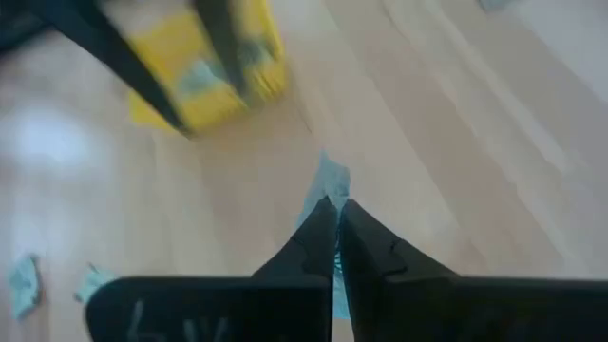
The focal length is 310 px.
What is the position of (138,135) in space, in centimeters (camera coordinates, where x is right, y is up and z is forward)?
(-18.8, 3.9, 34.7)

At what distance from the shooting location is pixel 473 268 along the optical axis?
0.219m

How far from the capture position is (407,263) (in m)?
0.064

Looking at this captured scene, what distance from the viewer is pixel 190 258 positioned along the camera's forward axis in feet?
0.910

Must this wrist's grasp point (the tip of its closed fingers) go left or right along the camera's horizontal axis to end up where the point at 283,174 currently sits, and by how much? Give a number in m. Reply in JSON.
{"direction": "left", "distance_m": 0.029}

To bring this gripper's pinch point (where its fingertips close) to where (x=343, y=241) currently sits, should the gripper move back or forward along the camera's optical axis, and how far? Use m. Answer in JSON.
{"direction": "back", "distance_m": 0.020}

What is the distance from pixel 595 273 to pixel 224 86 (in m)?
0.306

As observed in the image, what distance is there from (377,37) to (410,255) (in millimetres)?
292

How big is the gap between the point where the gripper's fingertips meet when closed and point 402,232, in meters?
0.150

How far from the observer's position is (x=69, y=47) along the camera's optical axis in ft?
1.447

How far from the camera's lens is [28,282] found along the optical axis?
0.312 meters

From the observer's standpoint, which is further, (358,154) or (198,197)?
(198,197)

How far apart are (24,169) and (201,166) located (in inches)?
9.99

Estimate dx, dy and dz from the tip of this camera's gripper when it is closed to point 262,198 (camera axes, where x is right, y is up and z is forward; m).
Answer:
(-0.048, -0.007, 0.172)

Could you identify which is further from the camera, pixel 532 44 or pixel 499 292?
pixel 532 44

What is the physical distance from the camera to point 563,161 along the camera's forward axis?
0.750ft

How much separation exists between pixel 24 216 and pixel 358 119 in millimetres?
392

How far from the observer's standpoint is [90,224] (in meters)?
0.320

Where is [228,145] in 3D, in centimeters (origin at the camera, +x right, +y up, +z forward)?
(-7.6, 2.5, 31.0)

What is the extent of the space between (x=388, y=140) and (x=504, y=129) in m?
0.093

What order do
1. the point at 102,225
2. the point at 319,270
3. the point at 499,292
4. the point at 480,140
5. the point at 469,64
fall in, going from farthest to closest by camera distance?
the point at 102,225, the point at 469,64, the point at 480,140, the point at 319,270, the point at 499,292

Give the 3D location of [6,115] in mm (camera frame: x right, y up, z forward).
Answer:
(-417, 76, 425)

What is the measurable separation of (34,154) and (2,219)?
0.084 metres

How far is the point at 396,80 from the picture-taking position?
289 mm

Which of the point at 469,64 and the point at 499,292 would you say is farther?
the point at 469,64

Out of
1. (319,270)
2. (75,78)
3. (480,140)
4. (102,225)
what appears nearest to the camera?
(319,270)

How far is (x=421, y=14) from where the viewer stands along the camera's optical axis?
1.008 ft
